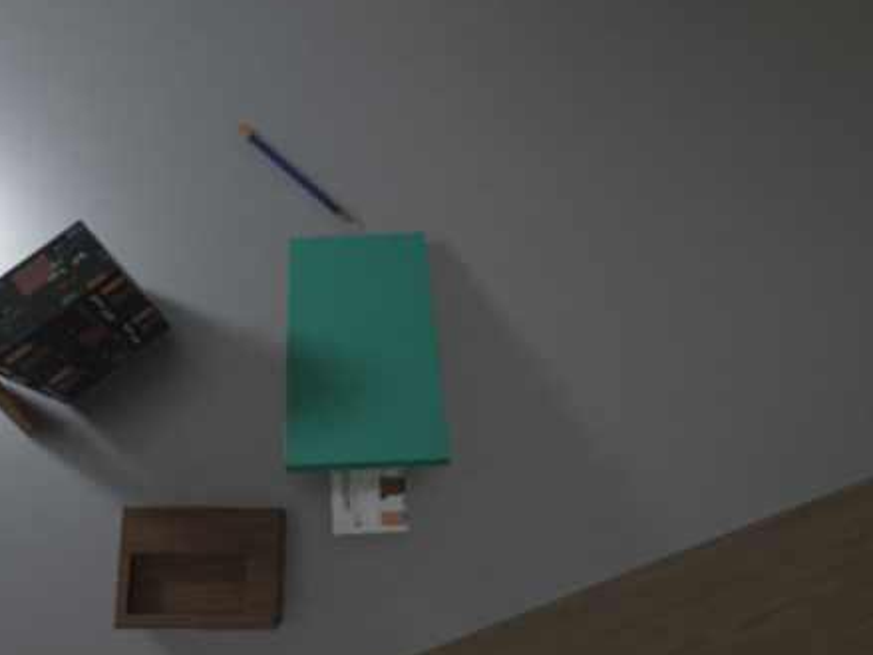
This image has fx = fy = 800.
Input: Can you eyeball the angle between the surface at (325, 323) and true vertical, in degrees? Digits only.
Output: 68
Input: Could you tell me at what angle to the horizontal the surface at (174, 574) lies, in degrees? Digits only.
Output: 0
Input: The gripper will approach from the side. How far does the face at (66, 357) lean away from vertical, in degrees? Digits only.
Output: 0
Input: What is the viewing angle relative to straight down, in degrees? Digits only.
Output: 15
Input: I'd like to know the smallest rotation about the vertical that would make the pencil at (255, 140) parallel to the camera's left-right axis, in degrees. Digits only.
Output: 41
